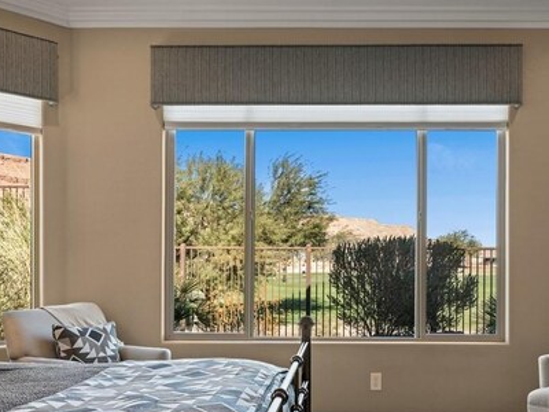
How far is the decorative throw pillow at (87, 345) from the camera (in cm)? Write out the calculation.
Opposite edges: (55, 346), (122, 343)
Physical size ~ 38.4 cm
Apparent size = sqrt((122 - 55)**2 + (346 - 343)**2) = 67 px
Focal length ~ 590 px
Depth = focal length * physical size / apparent size = 590 * 38.4 / 67 = 338.1 cm
